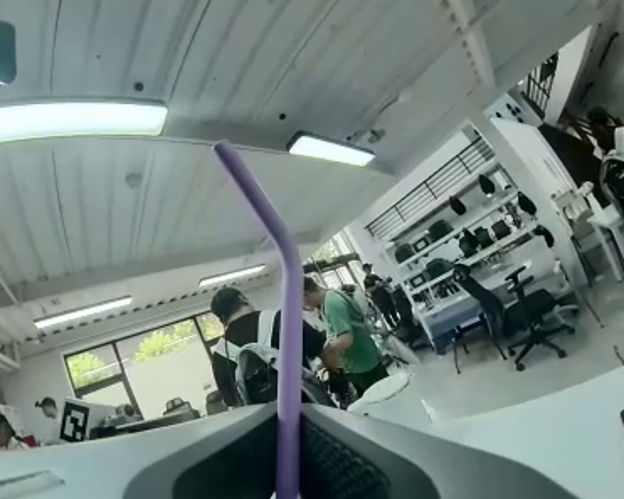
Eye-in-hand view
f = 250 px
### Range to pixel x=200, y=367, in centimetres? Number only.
430

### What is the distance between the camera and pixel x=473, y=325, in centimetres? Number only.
267

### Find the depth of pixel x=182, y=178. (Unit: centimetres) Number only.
210

